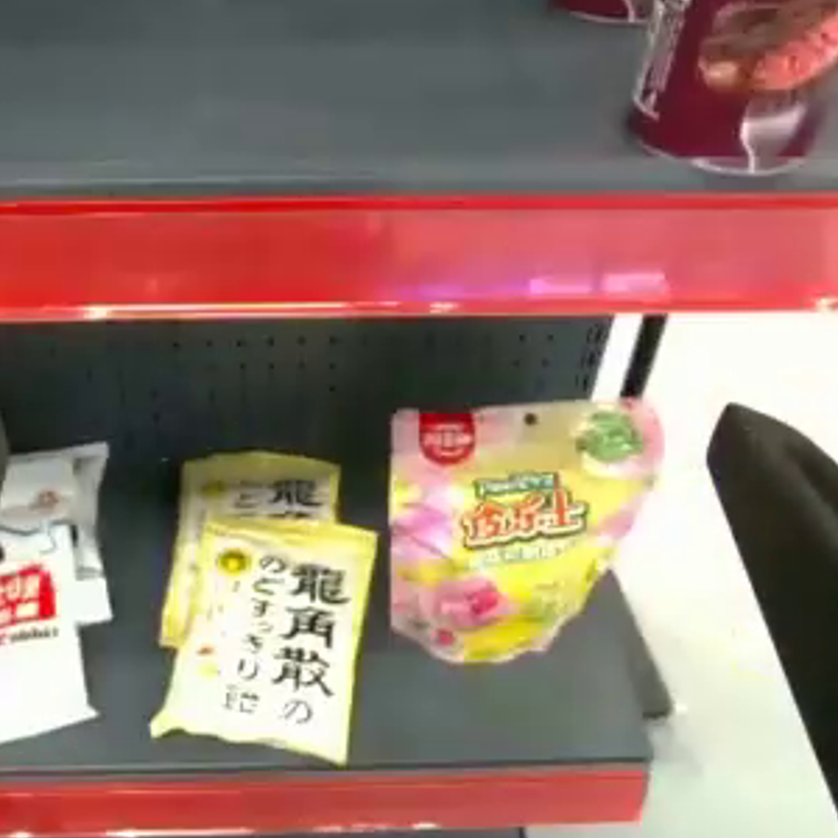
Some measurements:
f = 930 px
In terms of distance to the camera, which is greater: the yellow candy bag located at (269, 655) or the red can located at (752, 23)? the yellow candy bag
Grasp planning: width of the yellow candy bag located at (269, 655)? 12.1 cm
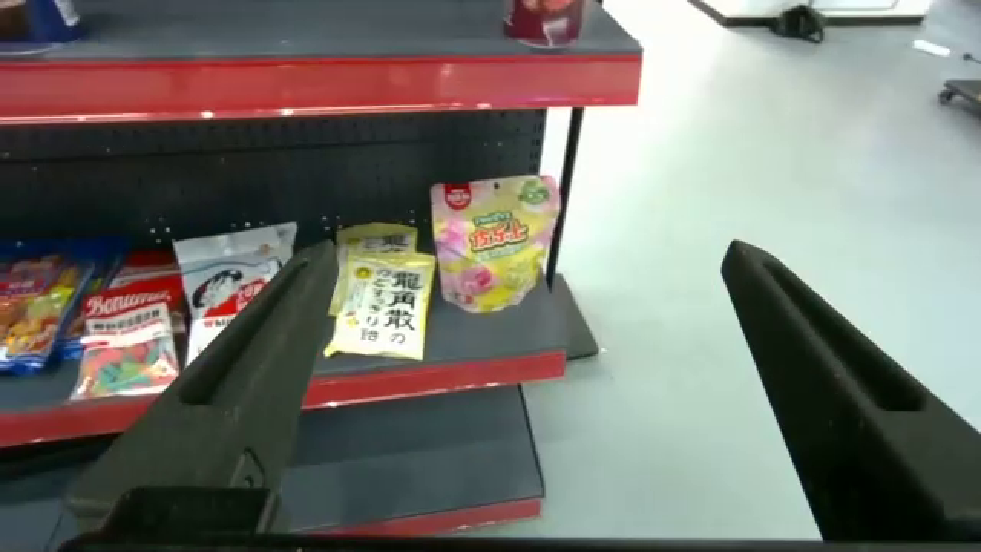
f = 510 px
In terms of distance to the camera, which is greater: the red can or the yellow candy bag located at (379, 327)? the yellow candy bag
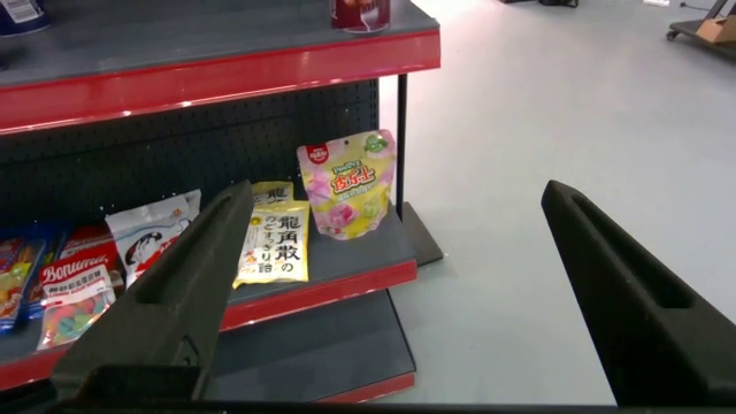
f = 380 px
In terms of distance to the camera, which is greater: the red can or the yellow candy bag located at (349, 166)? the yellow candy bag
